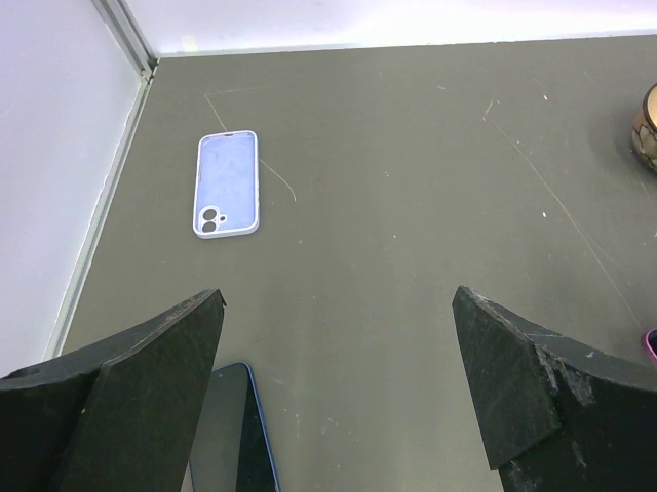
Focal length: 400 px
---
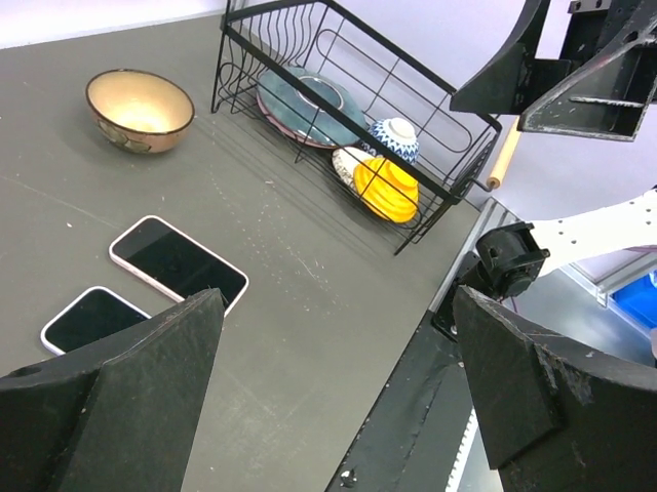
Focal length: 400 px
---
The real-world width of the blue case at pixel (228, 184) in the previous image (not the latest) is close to 8.1cm.
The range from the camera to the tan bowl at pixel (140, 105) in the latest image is 56.4cm.
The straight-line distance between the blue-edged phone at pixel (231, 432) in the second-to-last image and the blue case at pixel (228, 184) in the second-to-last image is 28.2cm.
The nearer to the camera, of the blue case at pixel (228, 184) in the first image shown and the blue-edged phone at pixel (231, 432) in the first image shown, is the blue-edged phone.
